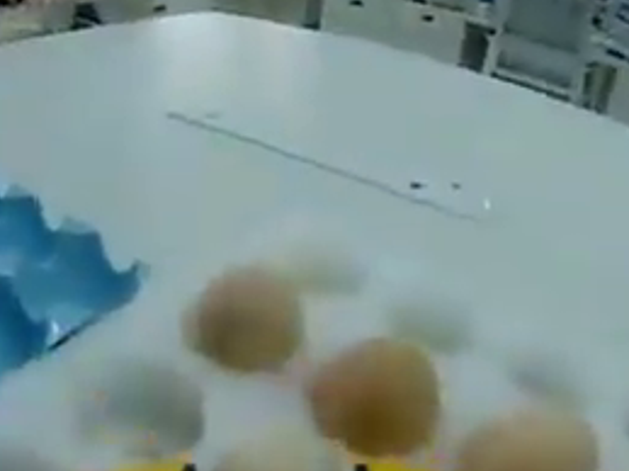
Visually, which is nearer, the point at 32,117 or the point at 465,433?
the point at 465,433

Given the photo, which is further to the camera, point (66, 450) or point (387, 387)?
point (387, 387)

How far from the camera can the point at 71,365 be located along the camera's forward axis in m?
0.144

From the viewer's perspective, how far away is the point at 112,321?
0.546 feet

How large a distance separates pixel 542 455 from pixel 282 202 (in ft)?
0.779

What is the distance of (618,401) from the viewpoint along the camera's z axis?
165mm

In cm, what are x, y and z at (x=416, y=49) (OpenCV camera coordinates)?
(51.8, -92.1, 239.2)

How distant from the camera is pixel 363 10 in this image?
2.437 m

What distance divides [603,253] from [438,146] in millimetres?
191

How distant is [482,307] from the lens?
209 mm

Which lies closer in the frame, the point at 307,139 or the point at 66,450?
the point at 66,450

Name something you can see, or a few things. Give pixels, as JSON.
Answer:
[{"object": "white tray", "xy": [443, 389]}]

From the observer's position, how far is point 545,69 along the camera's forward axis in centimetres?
212.6

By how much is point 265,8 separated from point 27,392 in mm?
3512

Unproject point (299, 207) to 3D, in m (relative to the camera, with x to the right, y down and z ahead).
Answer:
(-0.009, -0.018, 0.323)

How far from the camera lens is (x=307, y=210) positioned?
32.2cm

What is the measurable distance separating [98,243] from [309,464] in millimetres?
148

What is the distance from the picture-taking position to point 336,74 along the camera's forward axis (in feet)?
2.196
